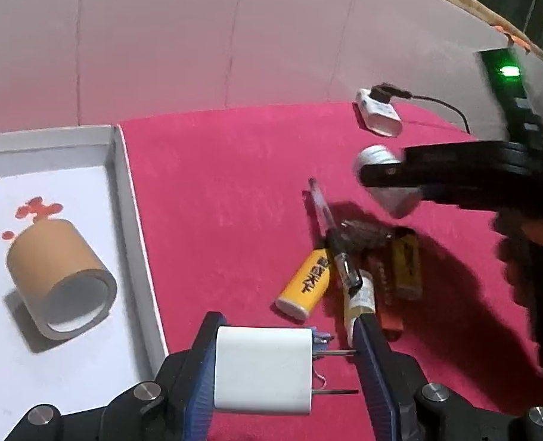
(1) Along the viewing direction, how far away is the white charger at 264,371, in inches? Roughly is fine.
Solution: Estimated at 4 in.
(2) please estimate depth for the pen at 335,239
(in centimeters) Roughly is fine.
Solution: Maybe 27 cm.
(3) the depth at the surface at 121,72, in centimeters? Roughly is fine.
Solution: It's roughly 37 cm from the lens.
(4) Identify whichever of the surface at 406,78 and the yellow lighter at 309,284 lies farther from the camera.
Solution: The surface at 406,78 is more distant.
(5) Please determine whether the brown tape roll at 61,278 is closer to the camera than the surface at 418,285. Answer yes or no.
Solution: Yes
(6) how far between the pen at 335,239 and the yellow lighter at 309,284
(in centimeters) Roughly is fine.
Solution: About 5 cm apart.
